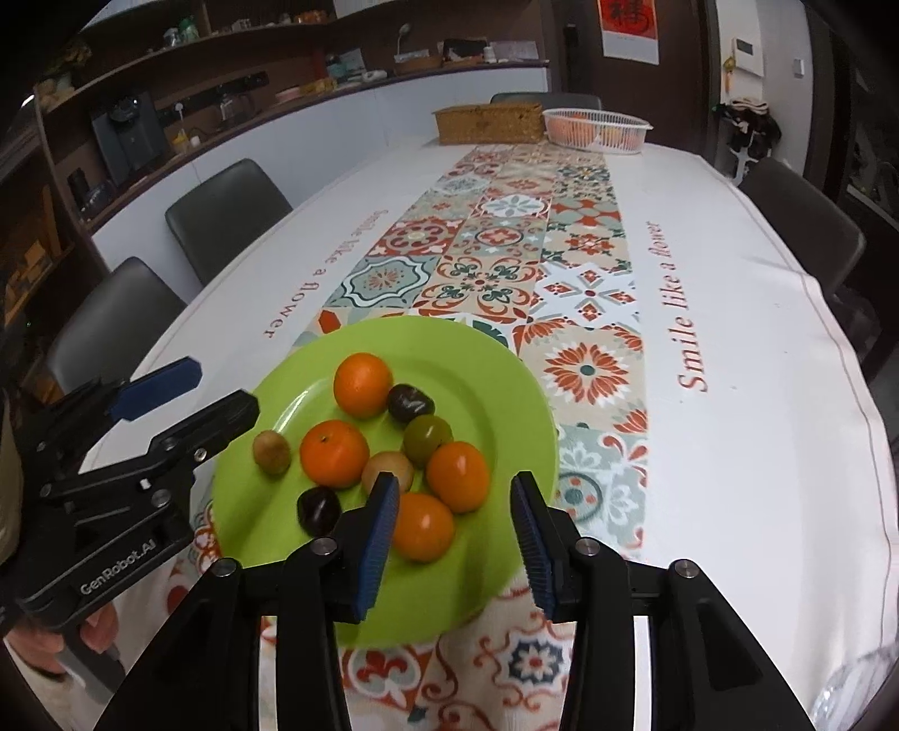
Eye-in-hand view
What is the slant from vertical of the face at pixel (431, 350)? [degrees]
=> 74 degrees
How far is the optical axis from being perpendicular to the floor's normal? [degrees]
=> 47 degrees
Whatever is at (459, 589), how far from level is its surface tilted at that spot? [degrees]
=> 15 degrees
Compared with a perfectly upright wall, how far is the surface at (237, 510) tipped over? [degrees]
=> 71 degrees
